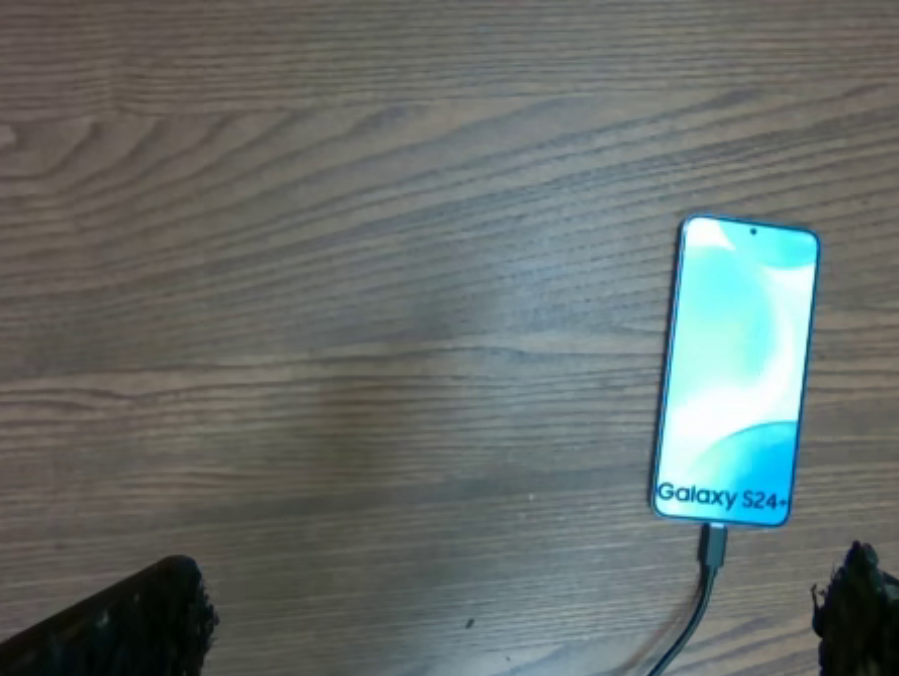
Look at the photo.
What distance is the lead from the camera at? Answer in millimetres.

About 343 mm

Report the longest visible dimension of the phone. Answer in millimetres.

About 156 mm

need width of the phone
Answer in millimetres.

About 74 mm

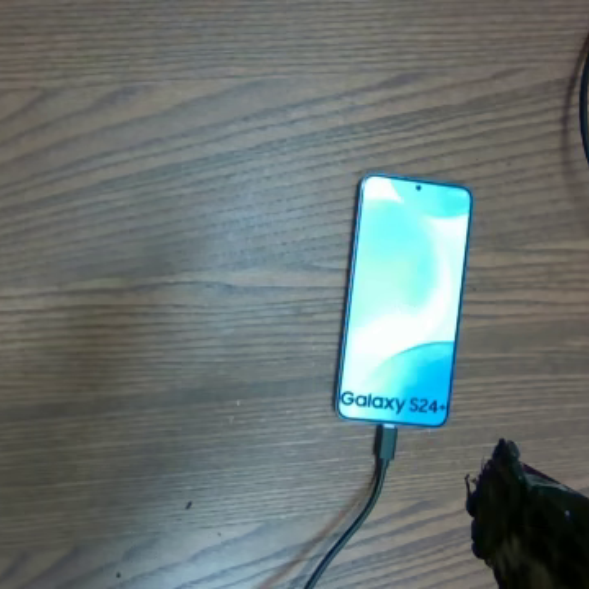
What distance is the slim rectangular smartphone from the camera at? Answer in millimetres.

About 341 mm

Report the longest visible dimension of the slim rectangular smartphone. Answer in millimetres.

About 156 mm

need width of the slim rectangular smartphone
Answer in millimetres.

About 72 mm

